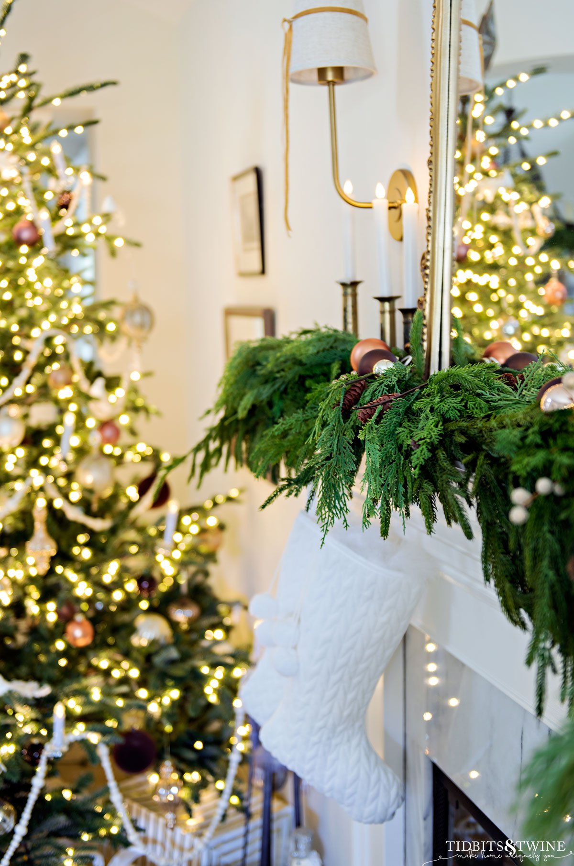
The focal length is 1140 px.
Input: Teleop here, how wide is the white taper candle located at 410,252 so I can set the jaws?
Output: roughly 0.02 m
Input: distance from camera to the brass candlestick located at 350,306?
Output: roughly 1.83 m
